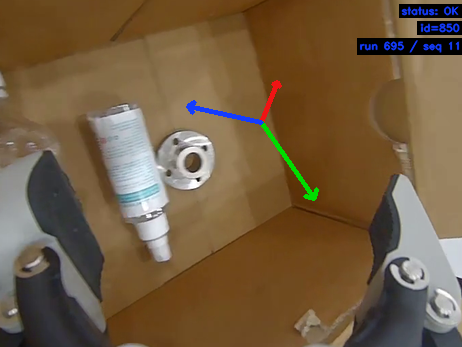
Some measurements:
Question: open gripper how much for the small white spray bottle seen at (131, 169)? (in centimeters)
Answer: 3.9 cm

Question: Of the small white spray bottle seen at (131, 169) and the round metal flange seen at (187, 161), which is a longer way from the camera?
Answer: the round metal flange

